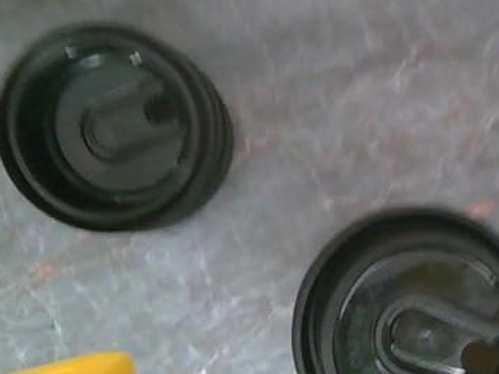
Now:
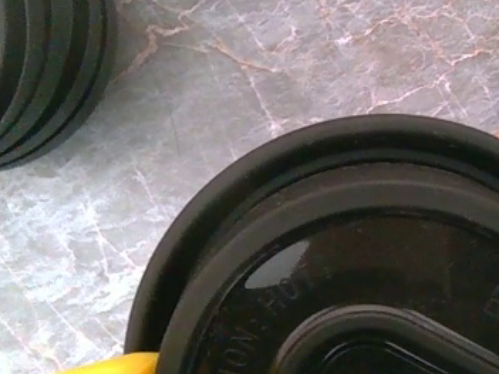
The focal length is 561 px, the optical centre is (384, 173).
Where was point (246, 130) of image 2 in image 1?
[308, 204]
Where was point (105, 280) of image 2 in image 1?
[210, 308]
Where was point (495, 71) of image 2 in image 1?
[469, 166]
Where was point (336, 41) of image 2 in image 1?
[367, 148]
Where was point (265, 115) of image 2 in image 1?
[321, 195]
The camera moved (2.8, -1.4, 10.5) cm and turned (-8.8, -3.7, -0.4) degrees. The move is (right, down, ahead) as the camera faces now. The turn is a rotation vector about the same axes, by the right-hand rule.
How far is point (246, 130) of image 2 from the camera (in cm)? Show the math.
In image 1: (308, 204)
Lens distortion: small
With the camera's turn undone = (308, 204) rotated by (8.8, 3.7, 0.4) degrees = (345, 117)
Shift in x = 345 - 246 = 99 px
Pixels from centre = 345 - 384 = -39 px
Depth = (focal length · move right - pixels from centre · move ahead) / shift = (561 · 2.8 - (-39) · 10.5) / 99 = (1570.8 - (-409.5)) / 99 = 1980.3 / 99 = 20.0 cm
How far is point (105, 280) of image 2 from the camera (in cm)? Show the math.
In image 1: (210, 308)
Lens distortion: small
With the camera's turn undone = (210, 308) rotated by (8.8, 3.7, 0.4) degrees = (252, 217)
Shift in x = 252 - 105 = 147 px
Pixels from centre = 252 - 384 = -132 px
Depth = (focal length · move right - pixels from centre · move ahead) / shift = (561 · 2.8 - (-132) · 10.5) / 147 = (1570.8 - (-1386)) / 147 = 2956.8 / 147 = 20.1 cm
